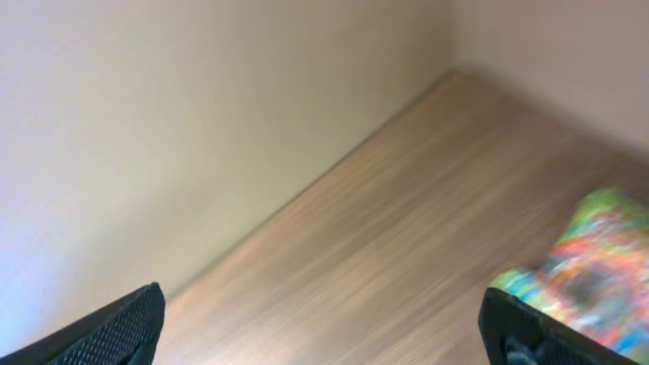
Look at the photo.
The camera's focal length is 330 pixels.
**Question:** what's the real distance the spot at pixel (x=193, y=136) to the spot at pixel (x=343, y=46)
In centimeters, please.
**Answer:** 20.3 centimeters.

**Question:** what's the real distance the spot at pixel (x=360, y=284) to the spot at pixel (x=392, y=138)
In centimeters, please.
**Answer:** 22.8 centimeters.

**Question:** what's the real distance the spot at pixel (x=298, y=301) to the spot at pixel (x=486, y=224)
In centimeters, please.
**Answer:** 26.0 centimeters.

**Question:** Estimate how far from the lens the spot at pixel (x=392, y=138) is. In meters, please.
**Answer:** 0.514 meters.

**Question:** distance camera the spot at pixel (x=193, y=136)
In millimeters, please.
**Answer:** 347 millimeters.

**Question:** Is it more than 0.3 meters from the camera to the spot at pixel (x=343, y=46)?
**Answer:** Yep.

